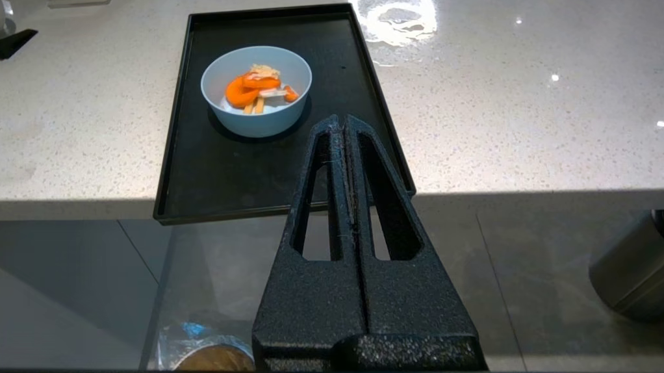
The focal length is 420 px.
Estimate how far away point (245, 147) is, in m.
0.46
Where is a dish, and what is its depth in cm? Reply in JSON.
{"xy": [256, 90], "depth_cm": 48.7}
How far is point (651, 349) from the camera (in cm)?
109.2
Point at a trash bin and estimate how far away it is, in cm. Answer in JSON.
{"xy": [204, 349], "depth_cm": 84.7}
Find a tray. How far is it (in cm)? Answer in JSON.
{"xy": [214, 172], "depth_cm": 43.9}
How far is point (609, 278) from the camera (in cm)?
114.4
